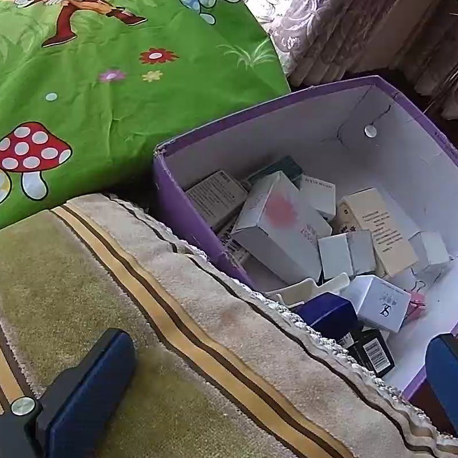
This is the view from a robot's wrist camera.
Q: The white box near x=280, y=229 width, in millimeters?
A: 86 mm
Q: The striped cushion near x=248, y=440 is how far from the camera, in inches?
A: 3.4 in
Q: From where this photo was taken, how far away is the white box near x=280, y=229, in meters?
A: 0.296 m
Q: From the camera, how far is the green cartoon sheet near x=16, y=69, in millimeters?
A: 225 mm
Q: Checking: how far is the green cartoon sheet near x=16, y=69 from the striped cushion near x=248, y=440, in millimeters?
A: 334 mm
